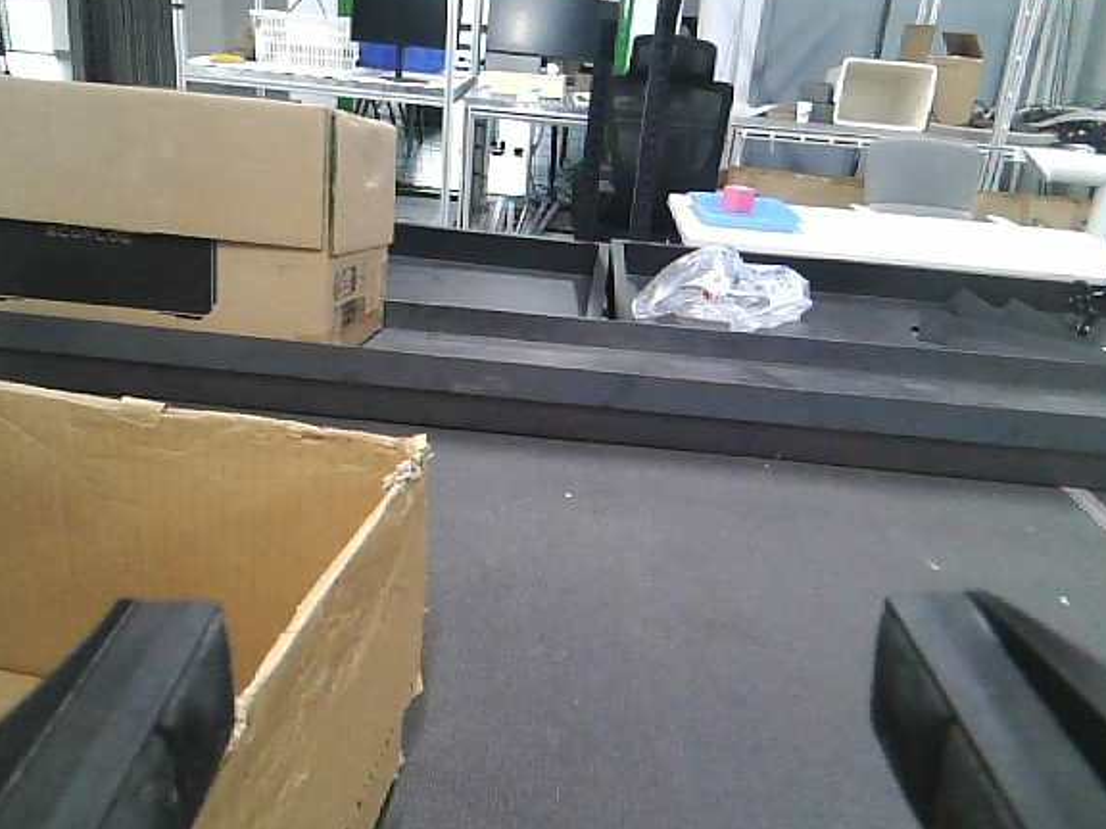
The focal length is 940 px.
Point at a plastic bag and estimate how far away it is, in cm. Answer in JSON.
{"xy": [707, 284], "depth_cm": 166.2}
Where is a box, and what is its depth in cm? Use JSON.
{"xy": [93, 202], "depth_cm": 89.3}
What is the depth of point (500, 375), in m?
0.915
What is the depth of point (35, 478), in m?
0.506
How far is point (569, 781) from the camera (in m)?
0.525
